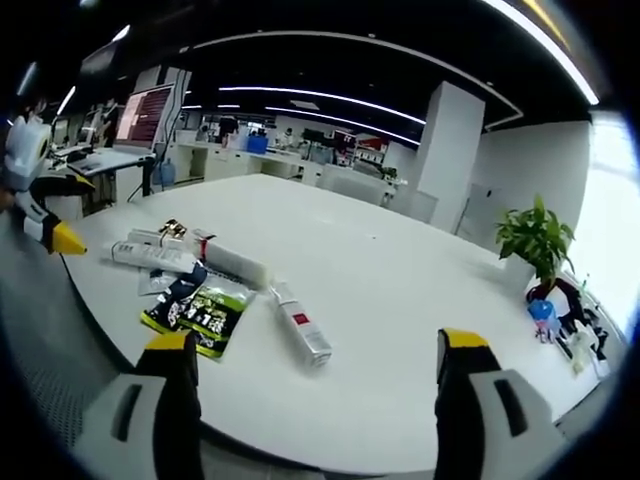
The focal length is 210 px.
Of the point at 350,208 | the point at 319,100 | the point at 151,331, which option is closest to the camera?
the point at 151,331

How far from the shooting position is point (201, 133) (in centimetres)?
316.0

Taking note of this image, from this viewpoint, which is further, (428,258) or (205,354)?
(428,258)

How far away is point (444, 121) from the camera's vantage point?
1.952 meters

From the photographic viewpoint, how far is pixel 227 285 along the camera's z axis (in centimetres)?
27.7

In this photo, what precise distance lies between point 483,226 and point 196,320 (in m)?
3.176

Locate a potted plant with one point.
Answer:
(535, 240)

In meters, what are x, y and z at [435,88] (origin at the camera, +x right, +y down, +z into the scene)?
(1.630, -2.099, 2.013)

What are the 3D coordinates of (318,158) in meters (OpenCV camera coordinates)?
(0.009, -1.397, 3.441)

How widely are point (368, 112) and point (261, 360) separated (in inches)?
230.48

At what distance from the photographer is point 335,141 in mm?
4734

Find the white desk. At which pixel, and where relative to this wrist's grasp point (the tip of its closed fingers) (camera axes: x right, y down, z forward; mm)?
(380, 270), offset (126, 12, 317)

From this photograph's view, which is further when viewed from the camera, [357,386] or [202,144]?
[202,144]

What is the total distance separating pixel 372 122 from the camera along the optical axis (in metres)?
4.846

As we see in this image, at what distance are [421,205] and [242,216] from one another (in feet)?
5.560

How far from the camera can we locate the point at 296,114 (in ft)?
16.764

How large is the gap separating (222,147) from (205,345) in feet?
10.121

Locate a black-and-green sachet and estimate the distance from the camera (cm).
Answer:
(195,305), 22.3 cm

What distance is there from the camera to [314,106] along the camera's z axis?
4.909 meters

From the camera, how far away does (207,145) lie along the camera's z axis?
2.676 m
